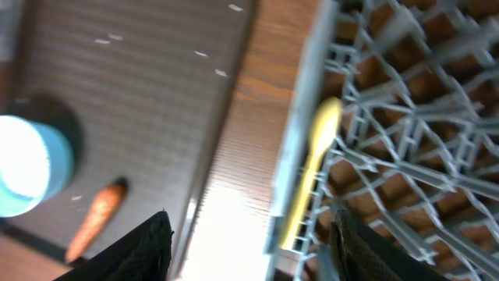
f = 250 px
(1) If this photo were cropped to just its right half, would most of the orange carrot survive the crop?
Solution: No.
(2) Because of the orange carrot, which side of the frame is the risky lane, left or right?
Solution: Left.
